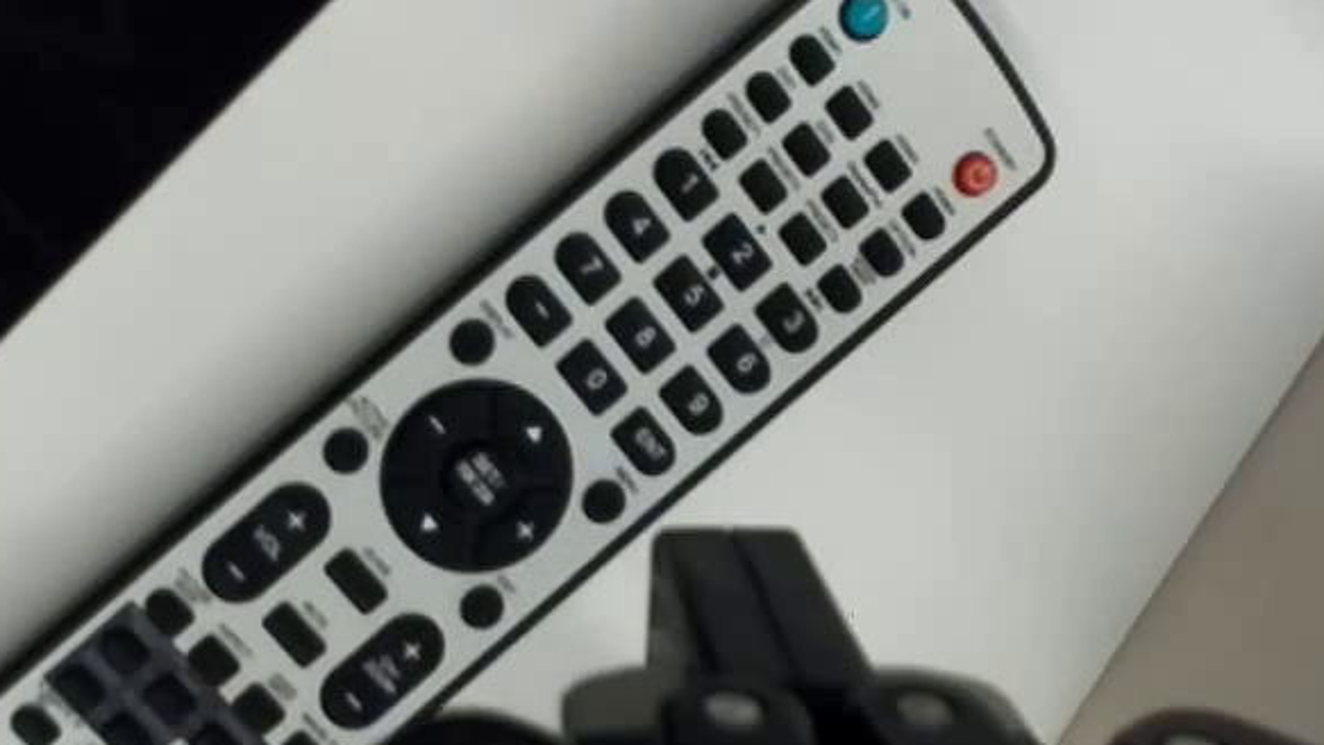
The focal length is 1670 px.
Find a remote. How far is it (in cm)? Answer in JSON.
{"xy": [543, 341], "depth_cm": 25.3}
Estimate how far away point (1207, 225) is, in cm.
29.3
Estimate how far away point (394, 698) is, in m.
0.26
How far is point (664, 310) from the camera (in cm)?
25.7
